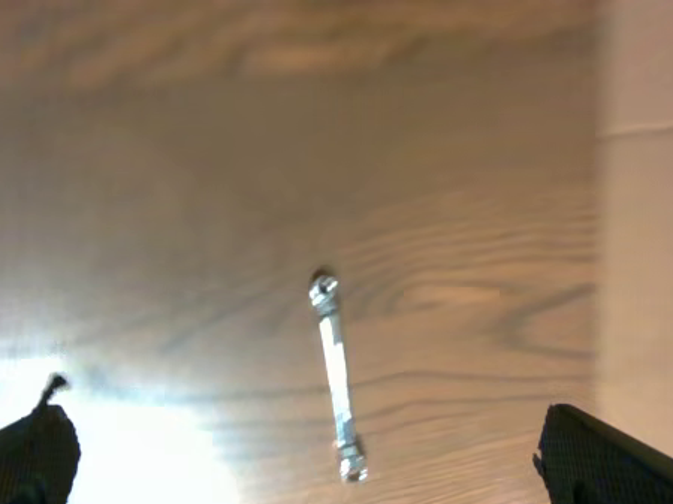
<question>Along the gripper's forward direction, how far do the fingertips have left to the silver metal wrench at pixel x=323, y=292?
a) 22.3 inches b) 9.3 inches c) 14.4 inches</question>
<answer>b)</answer>
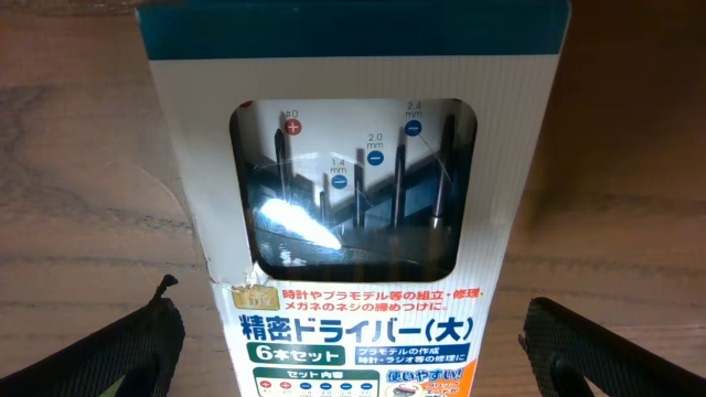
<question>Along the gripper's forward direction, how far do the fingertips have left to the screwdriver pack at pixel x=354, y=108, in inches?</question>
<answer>0.4 inches.</answer>
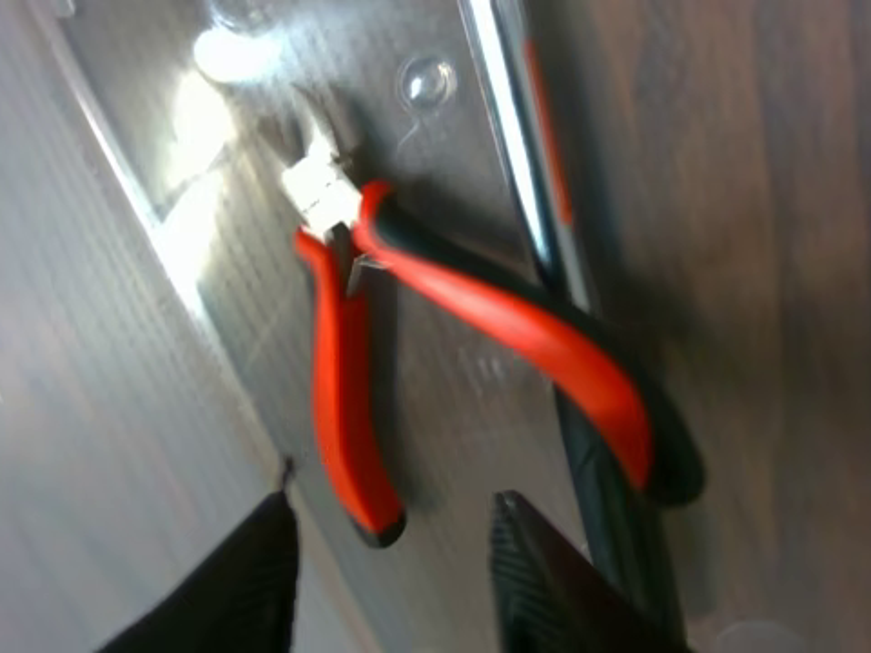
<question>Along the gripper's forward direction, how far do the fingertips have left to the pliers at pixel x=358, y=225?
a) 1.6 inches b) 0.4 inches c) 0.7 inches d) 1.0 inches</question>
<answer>a)</answer>
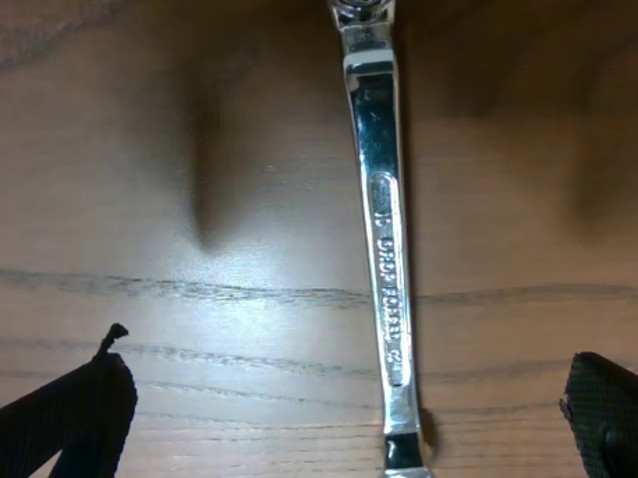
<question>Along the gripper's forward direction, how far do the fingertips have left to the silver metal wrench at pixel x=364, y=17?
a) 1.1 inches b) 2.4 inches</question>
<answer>a)</answer>
